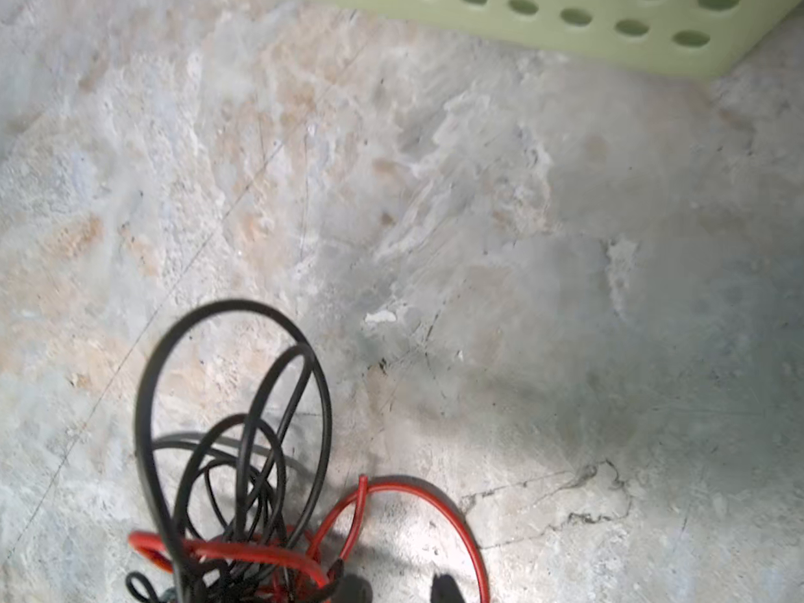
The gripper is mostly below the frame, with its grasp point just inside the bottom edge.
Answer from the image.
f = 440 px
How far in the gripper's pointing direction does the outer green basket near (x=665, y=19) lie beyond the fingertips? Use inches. About 2.7in, forward only.
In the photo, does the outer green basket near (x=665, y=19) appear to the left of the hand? No
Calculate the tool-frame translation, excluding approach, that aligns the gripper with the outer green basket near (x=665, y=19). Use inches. You'd move 2.7in to the right and 4.2in up.
